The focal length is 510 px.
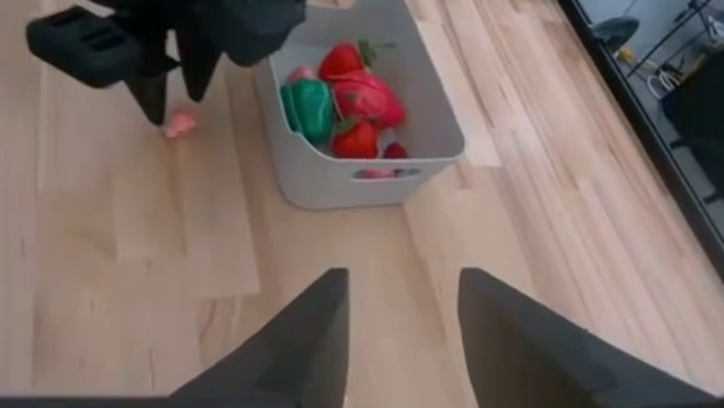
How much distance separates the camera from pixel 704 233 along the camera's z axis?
59.8 centimetres

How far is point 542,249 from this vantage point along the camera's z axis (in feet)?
1.616

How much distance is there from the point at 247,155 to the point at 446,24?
33.5cm

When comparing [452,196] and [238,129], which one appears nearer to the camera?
[238,129]

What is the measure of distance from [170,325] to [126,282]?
0.131 feet

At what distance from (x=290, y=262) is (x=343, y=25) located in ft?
0.767

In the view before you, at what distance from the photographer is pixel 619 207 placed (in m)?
0.574

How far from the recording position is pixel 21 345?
0.292 m

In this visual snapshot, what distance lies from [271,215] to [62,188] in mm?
144

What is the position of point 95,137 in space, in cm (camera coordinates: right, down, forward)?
(-19.5, -4.8, 37.2)

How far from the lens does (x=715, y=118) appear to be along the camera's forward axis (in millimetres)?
2219

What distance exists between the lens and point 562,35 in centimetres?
71.9

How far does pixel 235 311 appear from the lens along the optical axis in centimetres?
34.9

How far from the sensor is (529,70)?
2.106 ft

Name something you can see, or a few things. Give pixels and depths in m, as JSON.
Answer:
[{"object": "tupperware", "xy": [334, 180], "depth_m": 0.370}]

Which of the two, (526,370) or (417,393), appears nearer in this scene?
(526,370)

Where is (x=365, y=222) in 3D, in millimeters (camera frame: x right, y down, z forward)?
(3, 16, 427)
